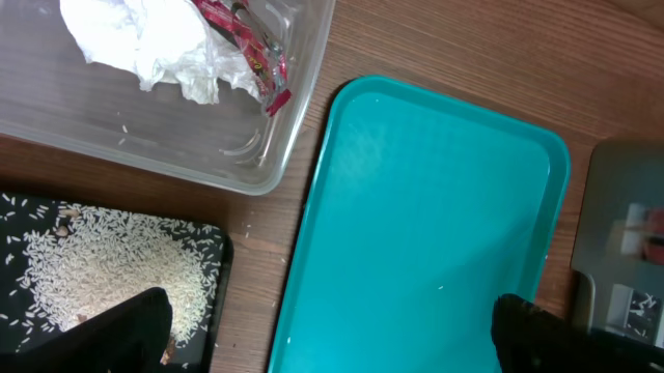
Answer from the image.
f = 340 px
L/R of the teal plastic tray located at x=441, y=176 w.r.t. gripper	Right
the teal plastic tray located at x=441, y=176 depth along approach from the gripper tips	27.8 cm
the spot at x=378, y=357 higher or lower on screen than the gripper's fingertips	Lower
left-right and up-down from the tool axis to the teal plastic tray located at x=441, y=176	12.3 cm to the right, 8.5 cm down
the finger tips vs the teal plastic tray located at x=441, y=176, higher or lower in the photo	Lower
